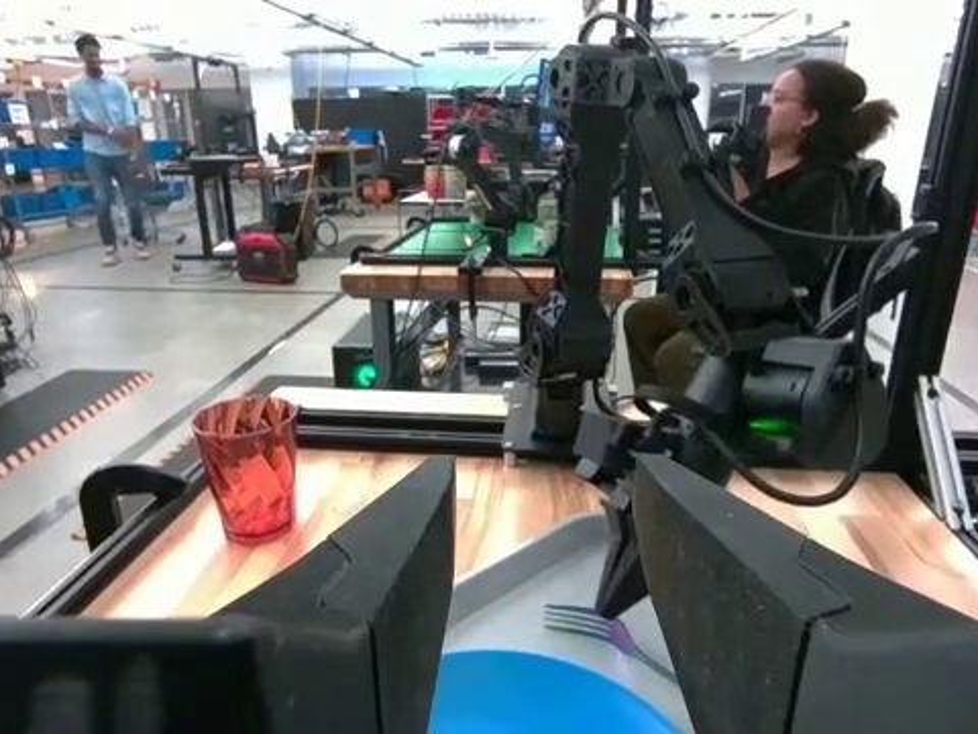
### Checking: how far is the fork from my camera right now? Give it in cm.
50.2

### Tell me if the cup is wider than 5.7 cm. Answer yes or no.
Yes

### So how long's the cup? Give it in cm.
13.3

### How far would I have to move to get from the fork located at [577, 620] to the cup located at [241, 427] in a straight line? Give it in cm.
34.9

